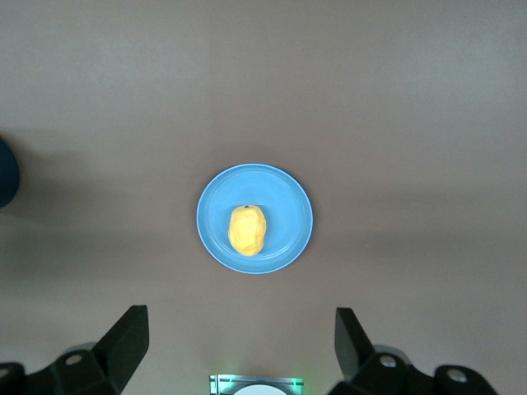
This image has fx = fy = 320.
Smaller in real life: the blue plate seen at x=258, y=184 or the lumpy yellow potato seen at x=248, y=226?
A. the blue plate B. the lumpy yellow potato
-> B. the lumpy yellow potato
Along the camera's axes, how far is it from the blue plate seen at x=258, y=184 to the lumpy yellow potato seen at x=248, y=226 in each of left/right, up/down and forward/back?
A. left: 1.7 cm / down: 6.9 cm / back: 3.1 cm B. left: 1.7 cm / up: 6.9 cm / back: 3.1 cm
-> A. left: 1.7 cm / down: 6.9 cm / back: 3.1 cm
